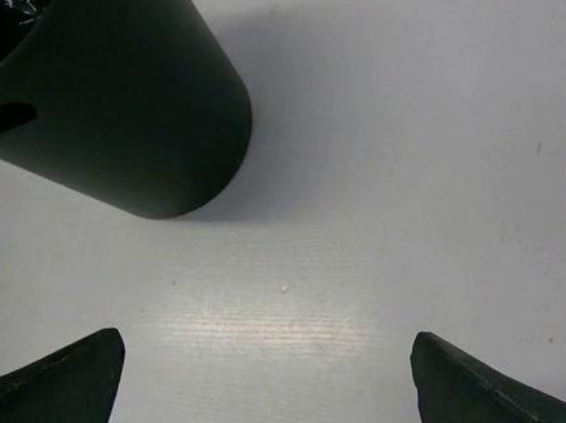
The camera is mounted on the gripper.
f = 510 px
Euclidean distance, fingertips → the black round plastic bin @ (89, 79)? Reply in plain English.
Right now, the black round plastic bin @ (89, 79) is 0.211 metres from the gripper tips.

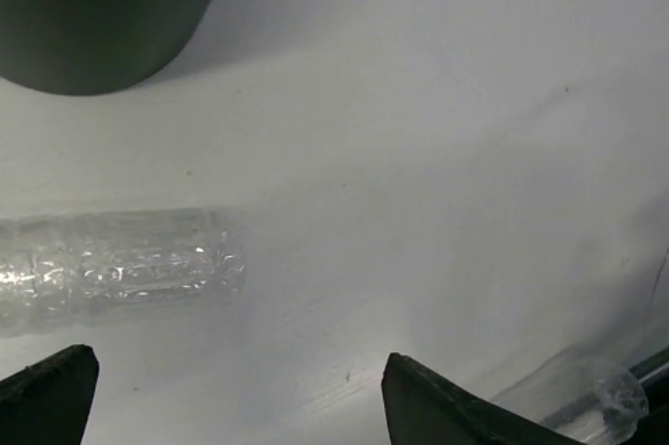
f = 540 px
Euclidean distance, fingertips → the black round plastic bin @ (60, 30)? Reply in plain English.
Right now, the black round plastic bin @ (60, 30) is 0.171 metres from the gripper tips.

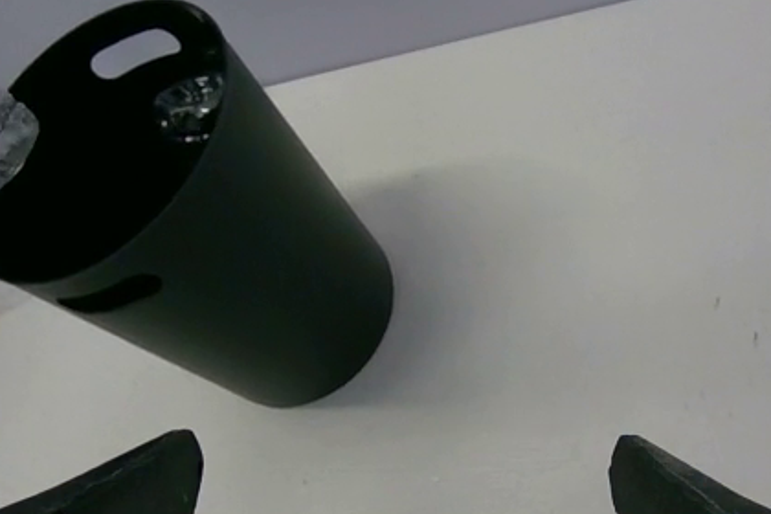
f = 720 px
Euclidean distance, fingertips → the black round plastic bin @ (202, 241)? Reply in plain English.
Right now, the black round plastic bin @ (202, 241) is 0.278 metres from the gripper tips.

